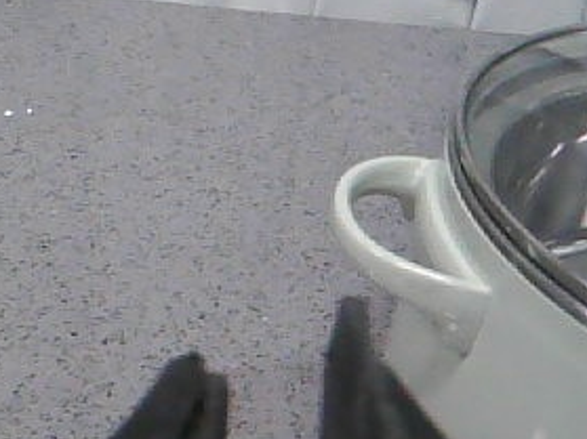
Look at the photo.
> What is the distance between the camera and the spot at (188, 185)?
1. 10in 2. 21in
2
> Now find how far the spot at (219, 219) is from the spot at (541, 400).
1. 11in 2. 7in
1
> I want to know how far the spot at (219, 219) is from the camera.
1. 21in 2. 29in 3. 41in
1
> Is the spot at (541, 400) nearer the camera than the spot at (198, 232), or is it the reverse?
1. the spot at (541, 400) 2. the spot at (198, 232)
1
> Kindly provide the distance between the spot at (131, 22) and the spot at (236, 234).
1. 4in 2. 6in 3. 10in
3
> distance from camera to the spot at (236, 234)?
1. 20in 2. 83in 3. 41in 4. 10in
1
> How far from the spot at (137, 236) is the spot at (188, 185)?
1. 3in 2. 6in 3. 2in 4. 1in
3
> 47in — is the spot at (131, 22) closer than that to the camera?
1. No 2. Yes
2
